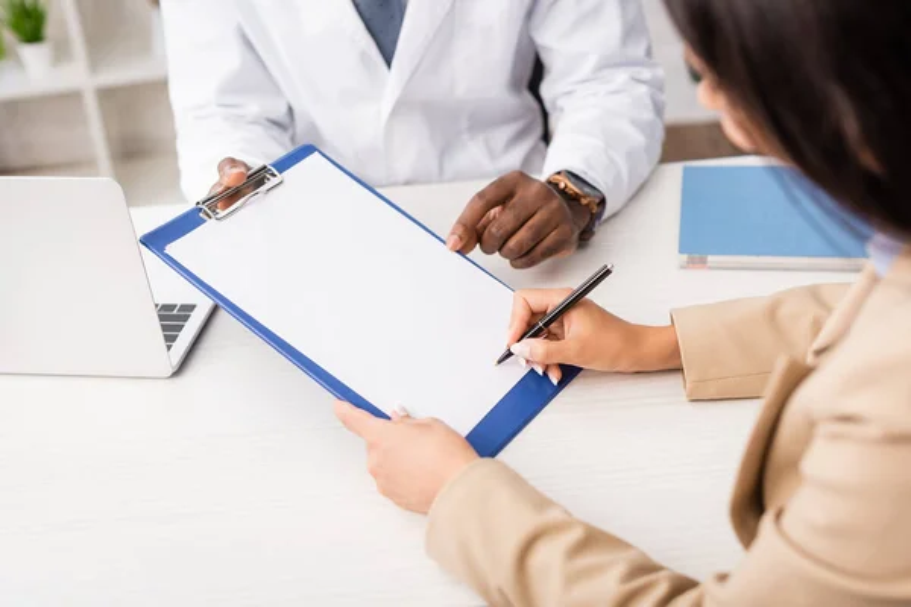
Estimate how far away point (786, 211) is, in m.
1.085
